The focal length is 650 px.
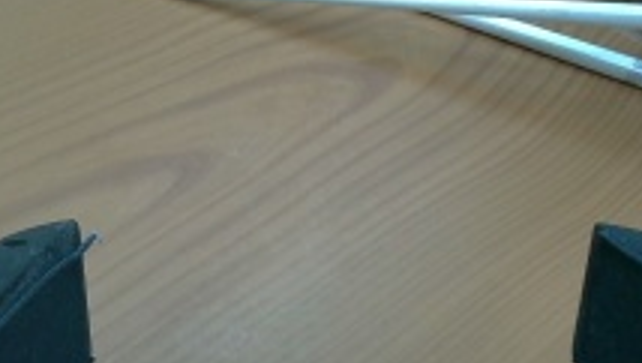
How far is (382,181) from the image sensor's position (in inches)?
7.80

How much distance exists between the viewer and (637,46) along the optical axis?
0.807 ft

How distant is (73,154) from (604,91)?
17.6 centimetres

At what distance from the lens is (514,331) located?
0.555 ft

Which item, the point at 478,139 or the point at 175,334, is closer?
the point at 175,334

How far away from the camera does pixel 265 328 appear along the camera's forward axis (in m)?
0.164

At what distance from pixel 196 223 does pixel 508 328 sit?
0.089m

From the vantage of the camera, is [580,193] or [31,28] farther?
[31,28]

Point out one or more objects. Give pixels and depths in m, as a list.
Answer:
- tray (607, 148): 0.213 m

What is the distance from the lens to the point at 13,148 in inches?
7.72

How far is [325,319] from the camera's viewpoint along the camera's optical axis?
6.58 inches

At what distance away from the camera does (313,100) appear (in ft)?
0.717

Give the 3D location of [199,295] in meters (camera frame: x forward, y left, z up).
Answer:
(0.168, 0.032, -0.030)

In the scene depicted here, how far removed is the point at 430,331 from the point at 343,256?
1.22 inches

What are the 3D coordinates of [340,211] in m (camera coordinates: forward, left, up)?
(0.190, -0.005, -0.009)

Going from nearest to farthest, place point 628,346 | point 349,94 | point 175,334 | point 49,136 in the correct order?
point 628,346 < point 175,334 < point 49,136 < point 349,94

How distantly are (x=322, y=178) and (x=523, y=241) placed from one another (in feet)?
0.197

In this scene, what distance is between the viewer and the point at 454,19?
0.811ft
